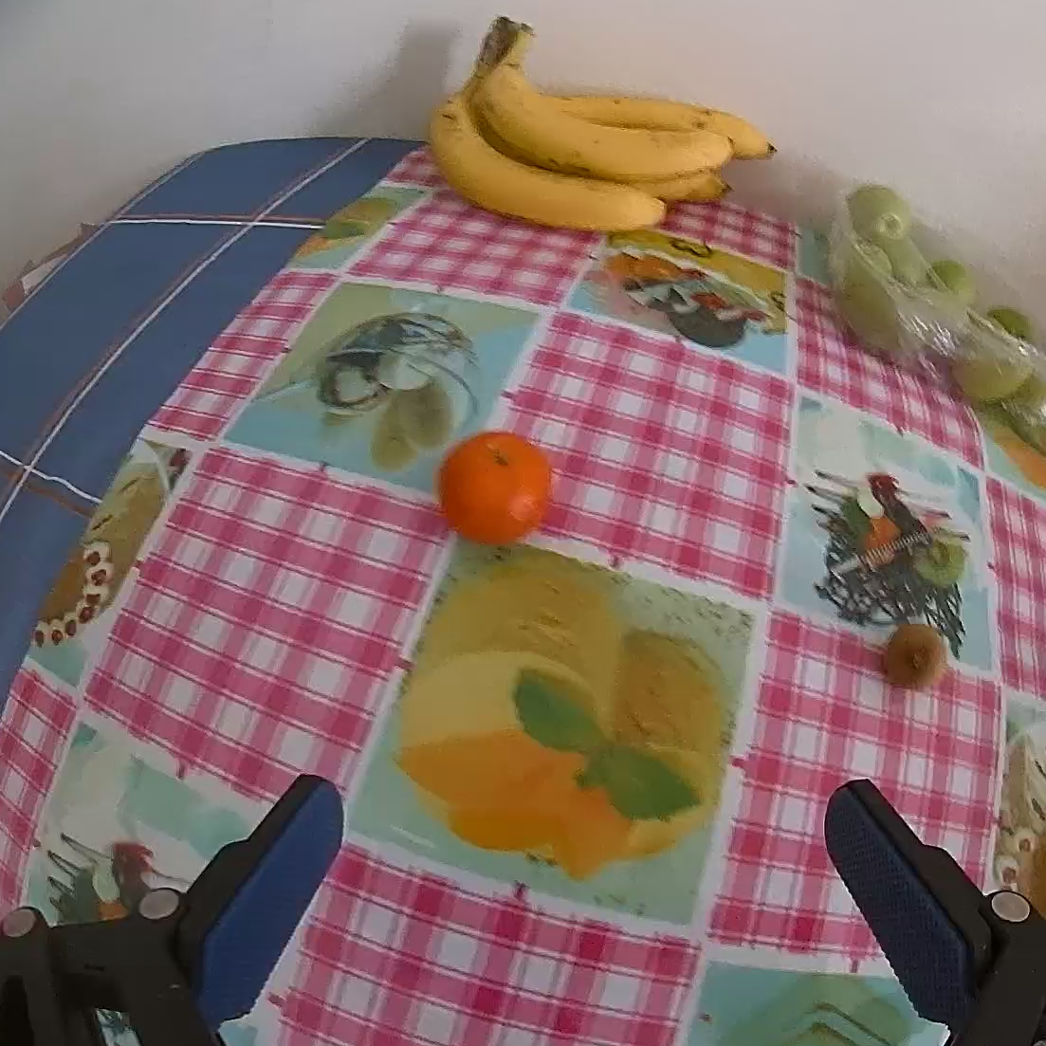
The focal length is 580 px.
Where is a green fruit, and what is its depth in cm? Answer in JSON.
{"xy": [877, 212], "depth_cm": 25.6}
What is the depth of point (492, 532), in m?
0.188
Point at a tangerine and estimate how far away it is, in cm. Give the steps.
Pixel: (492, 478)
Opposite edges: (438, 487), (550, 487)
Span in pixels = 550 - 438 = 112 px
Physical span ~ 3.7 cm
Depth = focal length * physical span / span in pixels = 580 * 3.7 / 112 = 19.2 cm
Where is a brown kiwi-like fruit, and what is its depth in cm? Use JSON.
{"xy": [913, 653], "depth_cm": 18.7}
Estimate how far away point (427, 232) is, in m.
0.282
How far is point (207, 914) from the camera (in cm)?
6.0
